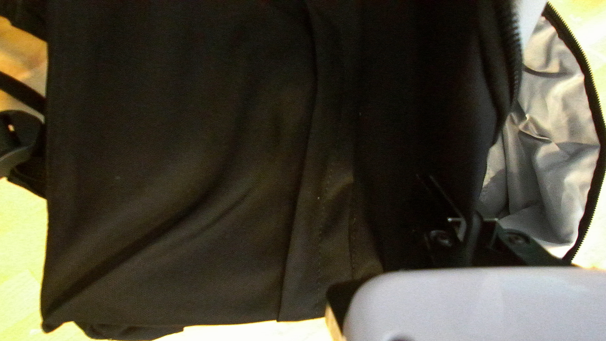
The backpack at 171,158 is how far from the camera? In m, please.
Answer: The depth is 0.189 meters.
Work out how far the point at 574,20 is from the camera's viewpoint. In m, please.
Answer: 0.400 meters from the camera.
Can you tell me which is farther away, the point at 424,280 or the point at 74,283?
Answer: Farther: the point at 74,283
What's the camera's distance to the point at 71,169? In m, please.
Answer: Close to 0.180 meters.
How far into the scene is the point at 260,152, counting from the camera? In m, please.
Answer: Depth: 0.206 meters.
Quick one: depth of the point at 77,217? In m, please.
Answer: Its depth is about 0.178 meters.
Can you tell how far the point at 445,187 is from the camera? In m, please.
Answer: About 0.142 meters from the camera.
